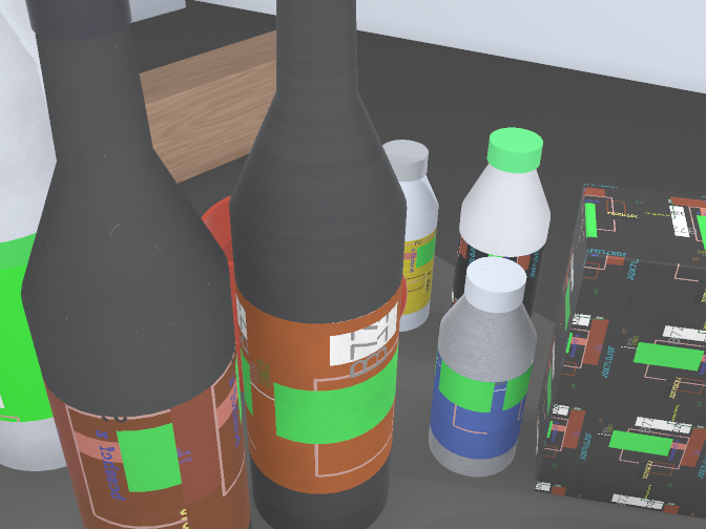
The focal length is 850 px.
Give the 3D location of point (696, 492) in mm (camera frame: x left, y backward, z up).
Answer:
(-181, -448, -121)

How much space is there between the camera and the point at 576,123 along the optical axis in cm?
271.2

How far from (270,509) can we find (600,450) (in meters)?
0.175

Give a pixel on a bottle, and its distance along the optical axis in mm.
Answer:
(482, 371), 431 mm

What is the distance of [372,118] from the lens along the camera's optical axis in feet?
8.918

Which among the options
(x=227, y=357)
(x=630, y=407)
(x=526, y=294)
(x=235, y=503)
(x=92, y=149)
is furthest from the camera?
(x=526, y=294)

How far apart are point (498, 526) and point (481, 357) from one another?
97 mm

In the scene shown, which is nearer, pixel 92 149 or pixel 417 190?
pixel 92 149

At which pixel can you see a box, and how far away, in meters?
[668,346], 0.396 meters

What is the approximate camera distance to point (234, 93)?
7.772 ft

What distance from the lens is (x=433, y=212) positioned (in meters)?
0.536

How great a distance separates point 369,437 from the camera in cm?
40.7

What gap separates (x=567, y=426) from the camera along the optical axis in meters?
0.438

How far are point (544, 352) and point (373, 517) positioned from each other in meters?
0.180

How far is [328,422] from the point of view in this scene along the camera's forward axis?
38.9 centimetres

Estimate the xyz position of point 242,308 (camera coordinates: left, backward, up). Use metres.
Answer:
(0.049, -0.374, -0.019)

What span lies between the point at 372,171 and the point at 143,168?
9.4cm

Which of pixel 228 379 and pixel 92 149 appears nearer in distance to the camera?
pixel 92 149

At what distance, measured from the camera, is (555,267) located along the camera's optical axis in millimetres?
2082
